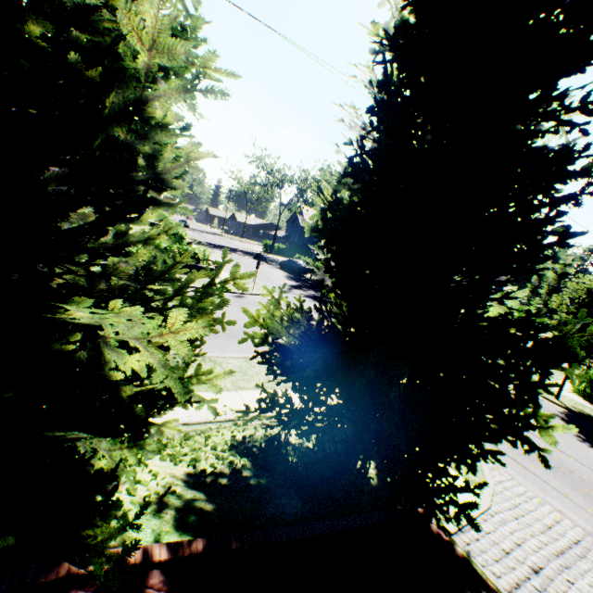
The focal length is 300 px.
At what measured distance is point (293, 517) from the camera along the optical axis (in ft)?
14.4

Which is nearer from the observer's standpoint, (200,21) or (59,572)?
(200,21)

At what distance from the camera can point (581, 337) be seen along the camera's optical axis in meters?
3.65

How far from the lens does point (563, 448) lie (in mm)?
9602

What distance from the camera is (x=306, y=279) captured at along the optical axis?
34250mm

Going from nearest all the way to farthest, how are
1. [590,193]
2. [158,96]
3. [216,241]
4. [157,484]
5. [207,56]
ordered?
[158,96]
[207,56]
[590,193]
[157,484]
[216,241]

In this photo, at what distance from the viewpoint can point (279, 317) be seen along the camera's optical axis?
595cm

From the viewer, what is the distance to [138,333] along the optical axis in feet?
7.33

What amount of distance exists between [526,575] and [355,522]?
3077mm

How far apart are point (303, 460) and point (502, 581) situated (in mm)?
3534

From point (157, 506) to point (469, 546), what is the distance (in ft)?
17.1

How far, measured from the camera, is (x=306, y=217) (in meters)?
63.9

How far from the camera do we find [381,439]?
436 cm

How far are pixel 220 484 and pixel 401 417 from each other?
291cm

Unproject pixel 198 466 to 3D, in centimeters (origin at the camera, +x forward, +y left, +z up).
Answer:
(488, 161, -280)

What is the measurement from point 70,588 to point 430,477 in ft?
12.7

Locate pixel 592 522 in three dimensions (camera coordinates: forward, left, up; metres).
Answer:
(6.52, -6.51, -4.96)

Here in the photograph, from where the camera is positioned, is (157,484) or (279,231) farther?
(279,231)

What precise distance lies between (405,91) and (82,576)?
7.40 meters

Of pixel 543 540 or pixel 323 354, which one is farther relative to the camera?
pixel 543 540

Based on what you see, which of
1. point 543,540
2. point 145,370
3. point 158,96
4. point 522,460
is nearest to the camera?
point 158,96

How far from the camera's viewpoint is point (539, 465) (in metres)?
8.24

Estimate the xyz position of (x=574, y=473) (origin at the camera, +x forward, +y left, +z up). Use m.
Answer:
(8.30, -7.79, -4.97)
